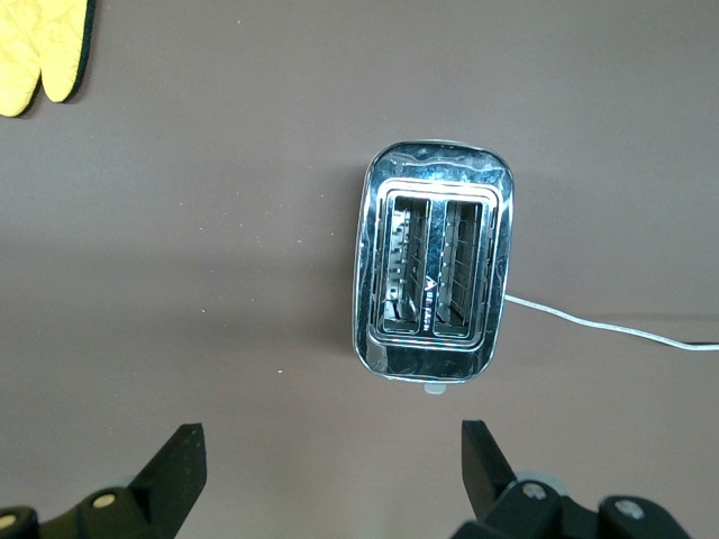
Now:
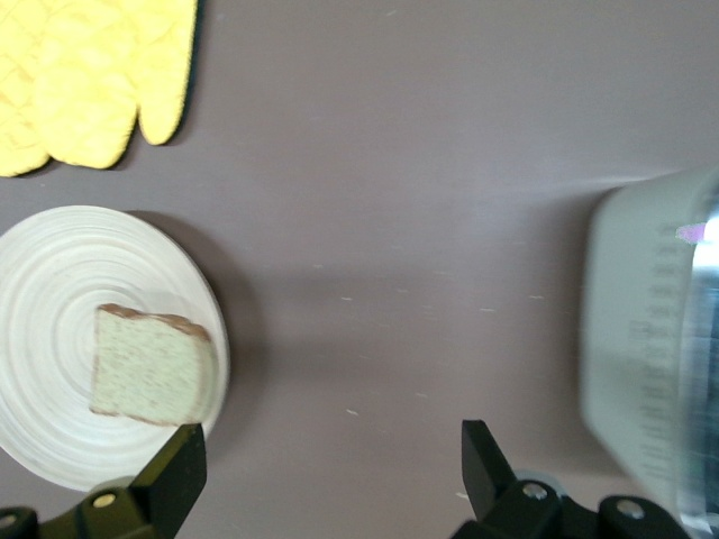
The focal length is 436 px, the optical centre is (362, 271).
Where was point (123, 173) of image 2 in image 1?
[28, 121]
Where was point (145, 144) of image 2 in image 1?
[47, 100]
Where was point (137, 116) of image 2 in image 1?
[40, 78]
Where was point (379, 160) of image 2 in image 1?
[226, 129]
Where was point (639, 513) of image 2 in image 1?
on the gripper
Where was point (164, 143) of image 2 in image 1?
[62, 101]
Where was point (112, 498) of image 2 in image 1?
on the gripper
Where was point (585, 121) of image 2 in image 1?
[368, 114]
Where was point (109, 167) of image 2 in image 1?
[16, 116]
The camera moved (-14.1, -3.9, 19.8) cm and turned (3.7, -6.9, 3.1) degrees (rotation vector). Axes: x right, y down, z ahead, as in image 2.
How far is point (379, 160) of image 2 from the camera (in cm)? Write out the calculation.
Same point in image 1: (226, 129)
Lens distortion: small
With the camera's turn undone = (226, 129) rotated by (-3.7, 6.9, -3.1) degrees = (277, 169)
Shift in x = 277 - 379 = -102 px
Pixels from centre = 277 - 362 = -85 px
Depth = (focal length * move right - pixels from centre * move ahead) / shift = (436 * (-14.1) - (-85) * 19.8) / (-102) = (-6147.6 - (-1683)) / (-102) = -4464.6 / (-102) = 43.8 cm
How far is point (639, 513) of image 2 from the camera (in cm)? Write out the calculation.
Same point in image 1: it moves with the camera, so can't triangulate
Estimated depth: about 9.2 cm
